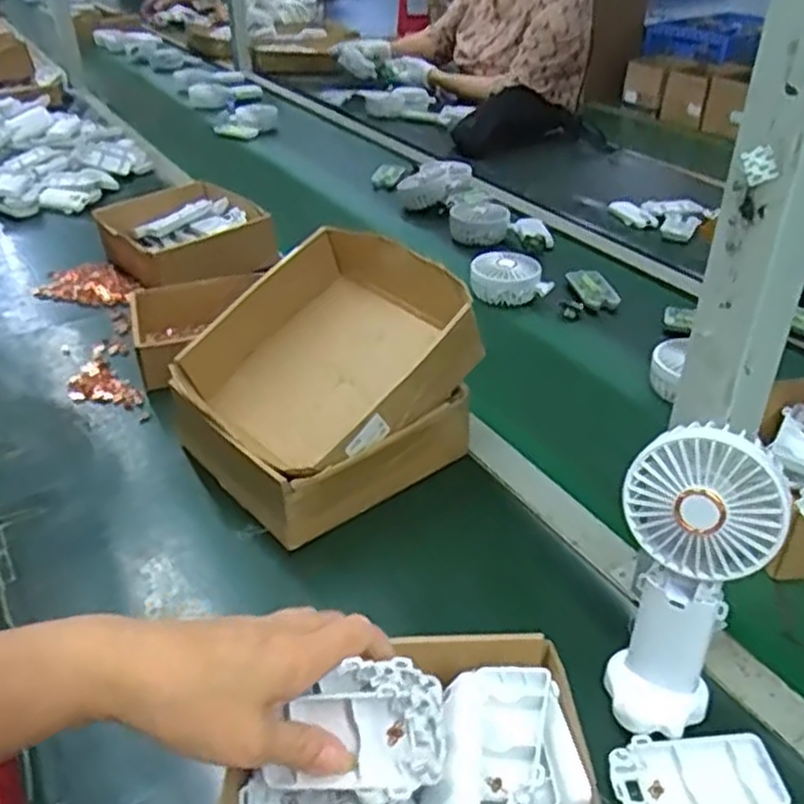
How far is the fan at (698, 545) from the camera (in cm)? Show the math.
Opposite edges: (709, 424), (677, 739)
Actual size ~ 18.7 cm
Size in the image = sqrt((709 - 677)**2 + (739 - 424)**2) = 317 px
Focal length ~ 780 px
Depth = focal length * actual size / size in the image = 780 * 18.7 / 317 = 46.0 cm
